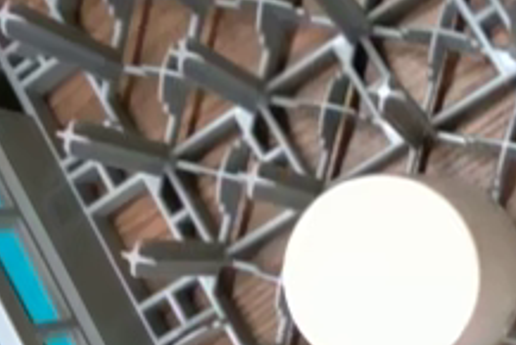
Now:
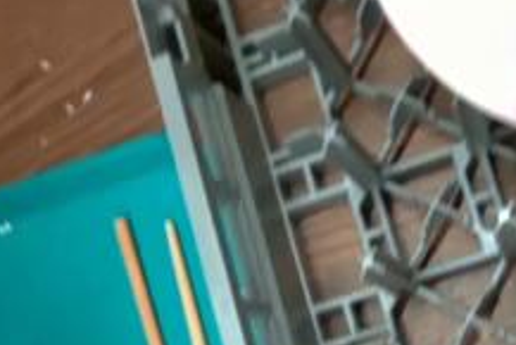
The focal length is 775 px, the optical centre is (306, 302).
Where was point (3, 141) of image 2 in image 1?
out of view
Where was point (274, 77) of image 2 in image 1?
[48, 80]
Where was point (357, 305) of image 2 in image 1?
[186, 292]
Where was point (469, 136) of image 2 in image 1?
[243, 97]
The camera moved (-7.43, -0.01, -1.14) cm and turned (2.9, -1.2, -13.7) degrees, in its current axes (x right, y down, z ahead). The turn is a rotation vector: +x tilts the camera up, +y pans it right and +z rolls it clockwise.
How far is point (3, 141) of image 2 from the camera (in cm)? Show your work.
In image 1: out of view, so can't triangulate
Depth ≈ 45.7 cm
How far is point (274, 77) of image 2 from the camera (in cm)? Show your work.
In image 1: (48, 80)
Lens distortion: small
Corrected for the turn = (48, 80) rotated by (-2.9, 1.2, 13.7) degrees = (123, 71)
Disparity in x = 123 - 274 = -151 px
Pixels from centre = 123 - 306 = -183 px
Depth = (focal length · move right - pixels from centre · move ahead) / disparity = (775 · (-7.43) - (-183) · (-1.14)) / (-151) = (-5758.25 - 208.62) / (-151) = -5966.87 / (-151) = 39.5 cm
